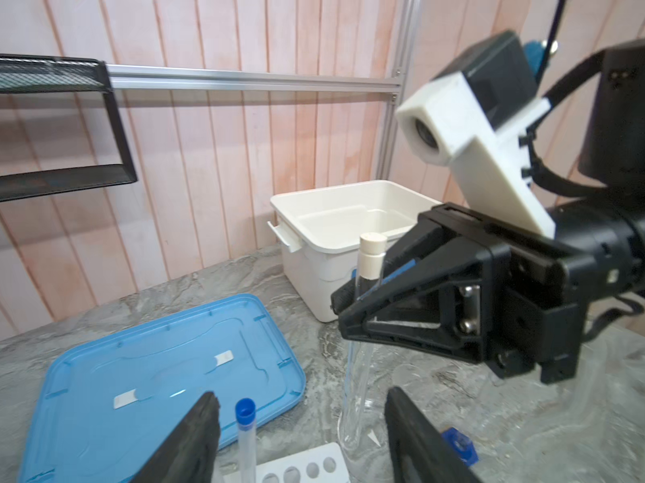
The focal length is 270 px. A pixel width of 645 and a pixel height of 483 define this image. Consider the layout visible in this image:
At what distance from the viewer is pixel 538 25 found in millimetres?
618

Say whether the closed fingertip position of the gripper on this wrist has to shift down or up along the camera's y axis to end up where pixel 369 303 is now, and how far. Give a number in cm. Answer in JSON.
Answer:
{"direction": "up", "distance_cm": 2.1}

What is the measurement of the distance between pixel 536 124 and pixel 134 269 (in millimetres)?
632

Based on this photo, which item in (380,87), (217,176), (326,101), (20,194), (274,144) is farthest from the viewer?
(380,87)

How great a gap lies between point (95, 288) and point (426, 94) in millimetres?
623

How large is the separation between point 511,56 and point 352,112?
721mm

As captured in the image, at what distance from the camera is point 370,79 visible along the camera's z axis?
73.8cm

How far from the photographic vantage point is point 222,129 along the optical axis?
561 millimetres

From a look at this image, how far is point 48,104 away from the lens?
0.375 metres

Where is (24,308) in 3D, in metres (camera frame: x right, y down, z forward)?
(-0.513, 0.107, 0.423)

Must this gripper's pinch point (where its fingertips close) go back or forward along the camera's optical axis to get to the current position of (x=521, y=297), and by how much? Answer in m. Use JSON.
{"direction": "forward", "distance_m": 0.039}

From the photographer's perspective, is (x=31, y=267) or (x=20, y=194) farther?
(x=31, y=267)

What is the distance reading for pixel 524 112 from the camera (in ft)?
0.427

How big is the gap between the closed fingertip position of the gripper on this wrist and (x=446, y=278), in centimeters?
9.3

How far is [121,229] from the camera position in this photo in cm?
48.9

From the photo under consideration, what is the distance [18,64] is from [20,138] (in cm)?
17.2

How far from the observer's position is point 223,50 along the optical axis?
51.5 centimetres

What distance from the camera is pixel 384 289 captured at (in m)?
0.151

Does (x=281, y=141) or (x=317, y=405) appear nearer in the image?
(x=317, y=405)

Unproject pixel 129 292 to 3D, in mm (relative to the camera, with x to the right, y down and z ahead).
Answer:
(-403, 99, 532)

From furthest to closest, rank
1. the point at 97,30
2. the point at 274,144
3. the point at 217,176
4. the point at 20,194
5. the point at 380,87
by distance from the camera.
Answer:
the point at 380,87
the point at 274,144
the point at 217,176
the point at 97,30
the point at 20,194

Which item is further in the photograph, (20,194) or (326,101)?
(326,101)

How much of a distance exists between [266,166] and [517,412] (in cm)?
63.0

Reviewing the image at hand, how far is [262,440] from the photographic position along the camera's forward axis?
13.14 inches

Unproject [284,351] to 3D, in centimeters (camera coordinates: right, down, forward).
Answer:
(-6.4, 17.1, 43.9)

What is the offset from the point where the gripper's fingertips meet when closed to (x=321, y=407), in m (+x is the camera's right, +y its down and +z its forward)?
(0.005, 0.166, 0.285)

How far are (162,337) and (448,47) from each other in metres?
0.911
